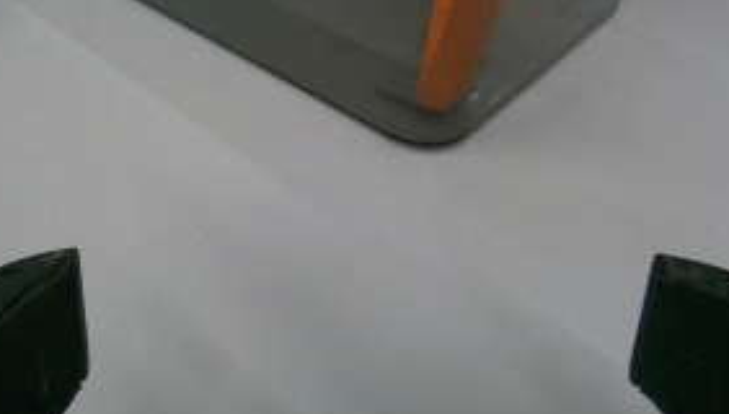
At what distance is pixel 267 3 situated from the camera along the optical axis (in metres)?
0.267

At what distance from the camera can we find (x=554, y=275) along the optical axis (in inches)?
6.62

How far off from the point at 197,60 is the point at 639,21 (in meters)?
0.201

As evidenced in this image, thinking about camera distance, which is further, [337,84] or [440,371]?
[337,84]

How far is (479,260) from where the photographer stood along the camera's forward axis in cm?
17.0

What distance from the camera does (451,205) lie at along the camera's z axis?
0.184 m

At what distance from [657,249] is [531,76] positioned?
0.298 ft

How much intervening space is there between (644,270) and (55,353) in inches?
6.24

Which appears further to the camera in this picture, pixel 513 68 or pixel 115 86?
pixel 513 68

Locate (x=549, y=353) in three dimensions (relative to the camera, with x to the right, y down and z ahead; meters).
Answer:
(0.047, 0.038, 0.150)

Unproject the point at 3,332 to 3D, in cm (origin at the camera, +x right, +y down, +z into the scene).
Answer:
(-4.2, 1.5, 6.1)

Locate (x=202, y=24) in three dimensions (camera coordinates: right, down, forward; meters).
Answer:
(-0.073, -0.082, 0.250)

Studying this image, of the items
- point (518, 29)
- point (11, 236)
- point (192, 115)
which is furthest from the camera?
point (518, 29)

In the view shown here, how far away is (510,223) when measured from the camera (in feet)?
0.594

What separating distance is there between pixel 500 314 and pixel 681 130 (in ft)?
0.380

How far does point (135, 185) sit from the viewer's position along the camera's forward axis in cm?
18.1

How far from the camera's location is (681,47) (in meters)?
0.261

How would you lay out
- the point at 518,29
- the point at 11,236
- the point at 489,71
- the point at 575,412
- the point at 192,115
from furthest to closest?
1. the point at 518,29
2. the point at 489,71
3. the point at 192,115
4. the point at 11,236
5. the point at 575,412

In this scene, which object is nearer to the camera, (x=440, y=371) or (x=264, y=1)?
(x=440, y=371)

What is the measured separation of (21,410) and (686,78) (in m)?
0.260

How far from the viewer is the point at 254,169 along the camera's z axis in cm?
19.0

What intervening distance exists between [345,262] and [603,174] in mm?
97

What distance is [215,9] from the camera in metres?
0.260
